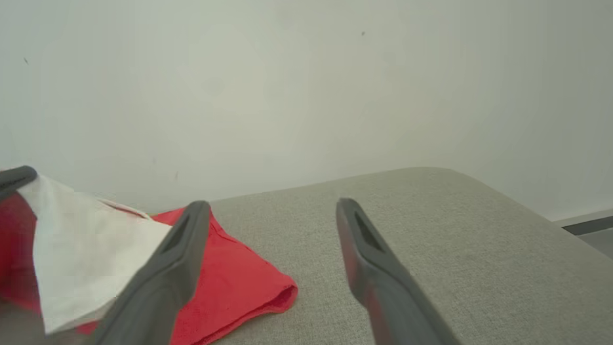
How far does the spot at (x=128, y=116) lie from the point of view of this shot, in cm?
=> 57.0 cm.
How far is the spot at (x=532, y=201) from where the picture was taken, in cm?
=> 76.7 cm.
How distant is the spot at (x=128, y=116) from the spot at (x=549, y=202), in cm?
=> 93.5 cm.
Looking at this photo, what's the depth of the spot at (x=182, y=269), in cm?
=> 8.2 cm.
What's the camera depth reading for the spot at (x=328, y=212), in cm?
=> 40.7 cm.
